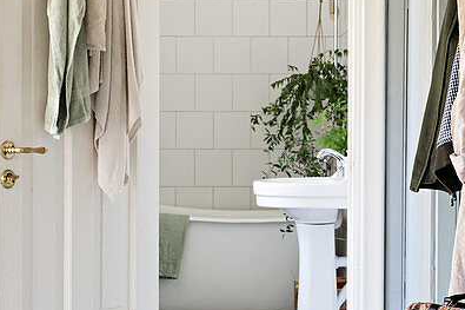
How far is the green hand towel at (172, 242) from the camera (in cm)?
523.0
